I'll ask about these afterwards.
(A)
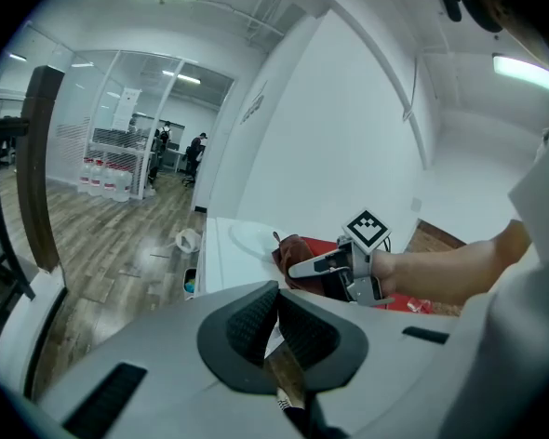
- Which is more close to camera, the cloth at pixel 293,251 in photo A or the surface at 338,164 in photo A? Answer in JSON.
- {"value": "cloth at pixel 293,251 in photo A"}
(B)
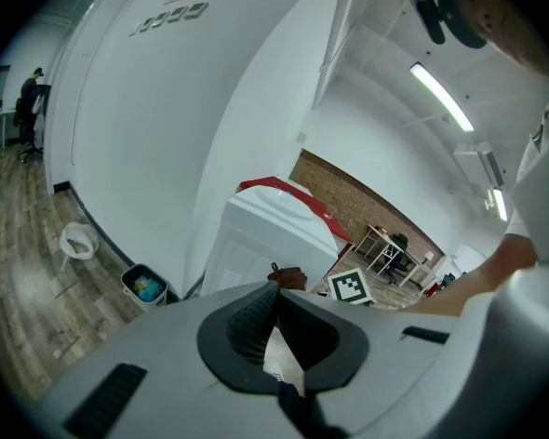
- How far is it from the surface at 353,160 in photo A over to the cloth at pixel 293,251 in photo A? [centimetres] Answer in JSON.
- {"value_cm": 78.3}
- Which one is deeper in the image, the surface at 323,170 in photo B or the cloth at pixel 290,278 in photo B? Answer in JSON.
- {"value": "surface at 323,170 in photo B"}
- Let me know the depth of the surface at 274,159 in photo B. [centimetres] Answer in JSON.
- {"value_cm": 138.1}
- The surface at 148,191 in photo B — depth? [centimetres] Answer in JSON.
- {"value_cm": 45.1}
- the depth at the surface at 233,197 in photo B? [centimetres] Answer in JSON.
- {"value_cm": 29.7}
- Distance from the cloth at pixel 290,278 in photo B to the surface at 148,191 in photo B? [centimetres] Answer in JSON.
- {"value_cm": 61.8}
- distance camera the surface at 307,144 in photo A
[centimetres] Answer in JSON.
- {"value_cm": 60.1}
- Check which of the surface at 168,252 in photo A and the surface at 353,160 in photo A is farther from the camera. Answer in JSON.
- {"value": "surface at 168,252 in photo A"}
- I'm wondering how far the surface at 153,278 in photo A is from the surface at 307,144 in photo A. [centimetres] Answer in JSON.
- {"value_cm": 140.7}
